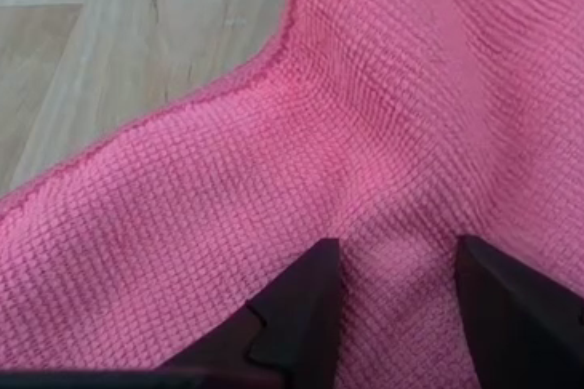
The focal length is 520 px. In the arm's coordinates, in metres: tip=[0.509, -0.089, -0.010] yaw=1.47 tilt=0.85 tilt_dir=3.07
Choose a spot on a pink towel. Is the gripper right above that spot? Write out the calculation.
Pink towel: at (396, 253)
Where the gripper would land: (400, 264)
Offset right in the picture ≈ -0.001 m
Offset up in the picture ≈ 0.000 m
Picture right, in the arm's axes = (cos(yaw), sin(yaw)) = (cos(1.47), sin(1.47)) = (0.101, 0.995)
Picture up, in the arm's axes = (-sin(yaw), cos(yaw)) = (-0.995, 0.101)
Move = offset right × picture right + offset up × picture up = -0.001 × (0.101, 0.995) + 0.000 × (-0.995, 0.101) = (0.000, -0.001) m
Goal = tip + move = (0.509, -0.089) + (0.000, -0.001) = (0.509, -0.090) m
Distance to move = √(0.000² + (-0.001)²) = 0.001 m
Lined up (within 0.02 m)? 0.001 < 0.02, so yes
